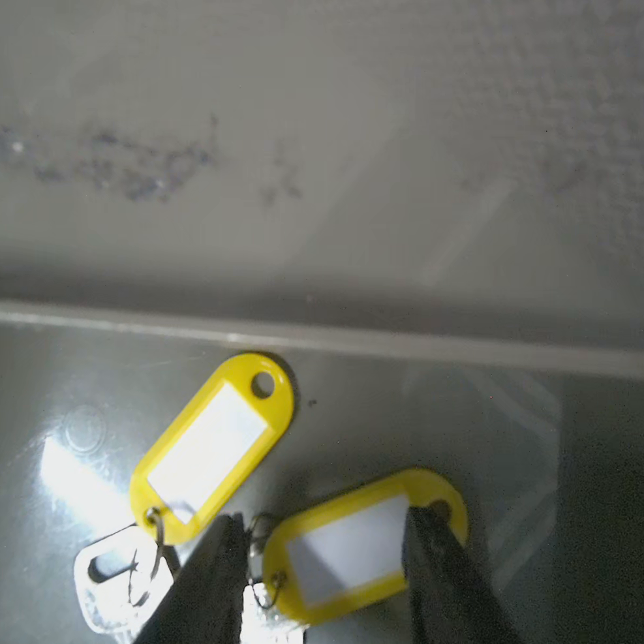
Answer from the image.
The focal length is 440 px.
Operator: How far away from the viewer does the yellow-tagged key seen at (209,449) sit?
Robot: 10.8 cm
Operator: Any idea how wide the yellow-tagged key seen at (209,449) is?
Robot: 2.2 cm
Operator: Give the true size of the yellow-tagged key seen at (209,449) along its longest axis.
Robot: 5.0 cm
